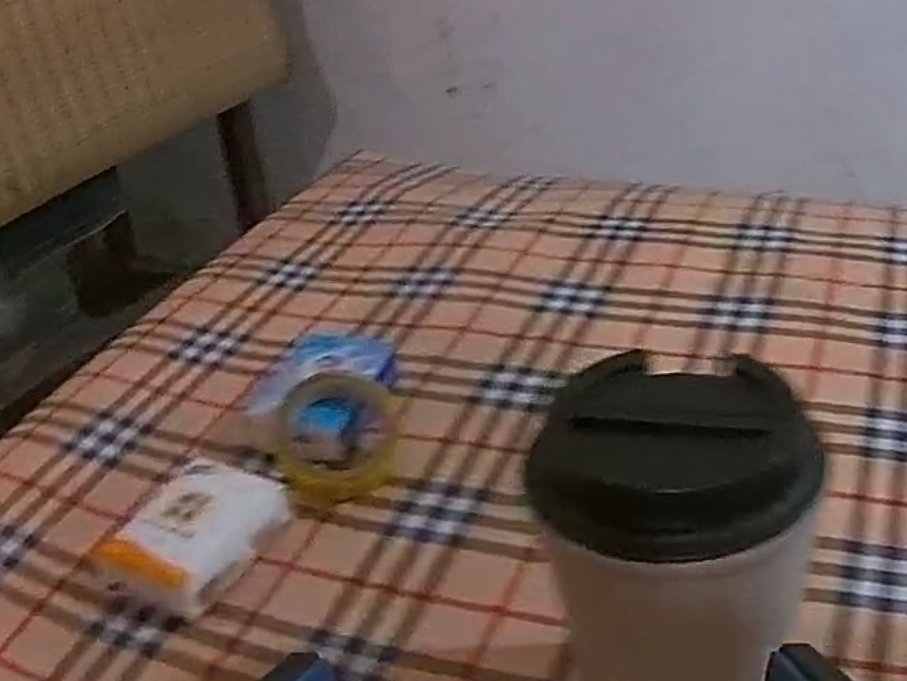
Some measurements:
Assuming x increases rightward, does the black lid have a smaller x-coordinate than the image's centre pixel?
No.
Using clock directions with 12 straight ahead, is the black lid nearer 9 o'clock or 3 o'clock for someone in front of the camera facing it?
9 o'clock.
